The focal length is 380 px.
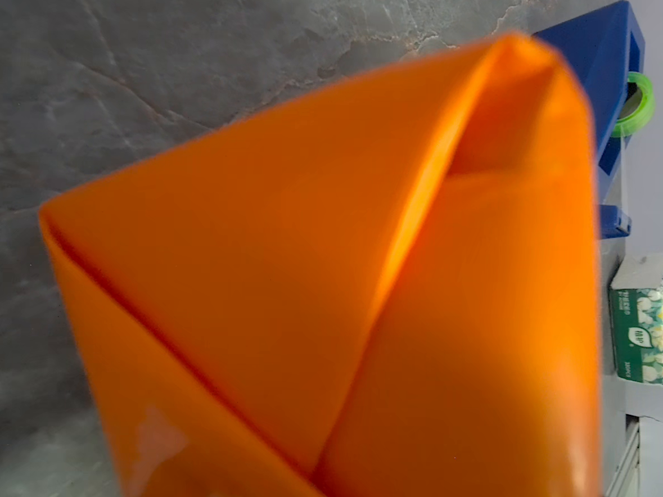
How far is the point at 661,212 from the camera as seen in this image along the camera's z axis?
1.666 feet

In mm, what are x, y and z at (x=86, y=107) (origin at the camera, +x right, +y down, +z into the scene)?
(-70, -38, 118)

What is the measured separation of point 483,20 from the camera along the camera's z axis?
0.256 meters

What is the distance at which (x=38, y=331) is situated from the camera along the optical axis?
11.0 cm

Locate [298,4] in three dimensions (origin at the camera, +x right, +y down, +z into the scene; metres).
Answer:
(-0.013, -0.093, 0.164)

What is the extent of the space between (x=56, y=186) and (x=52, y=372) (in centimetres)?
4.9

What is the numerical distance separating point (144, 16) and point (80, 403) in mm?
112

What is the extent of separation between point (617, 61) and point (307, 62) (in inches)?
8.78

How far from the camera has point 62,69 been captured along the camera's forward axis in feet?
0.378

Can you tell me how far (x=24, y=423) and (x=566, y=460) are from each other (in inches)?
5.21

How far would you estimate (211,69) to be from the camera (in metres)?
0.141

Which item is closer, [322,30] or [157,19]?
[157,19]

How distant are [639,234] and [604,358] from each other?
196 millimetres

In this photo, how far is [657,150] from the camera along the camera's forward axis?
49.9 cm

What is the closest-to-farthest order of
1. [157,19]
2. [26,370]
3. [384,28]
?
[26,370], [157,19], [384,28]

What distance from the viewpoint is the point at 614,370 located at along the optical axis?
48.9cm

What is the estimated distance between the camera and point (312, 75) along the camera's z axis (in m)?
0.168

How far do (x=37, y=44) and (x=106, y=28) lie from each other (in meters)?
0.018

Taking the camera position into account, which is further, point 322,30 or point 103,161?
point 322,30

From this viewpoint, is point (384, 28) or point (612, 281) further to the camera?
point (612, 281)

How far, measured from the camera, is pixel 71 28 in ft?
0.383

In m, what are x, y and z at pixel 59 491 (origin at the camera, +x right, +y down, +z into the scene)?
(-0.077, 0.065, 0.112)

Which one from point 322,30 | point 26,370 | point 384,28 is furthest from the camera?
point 384,28
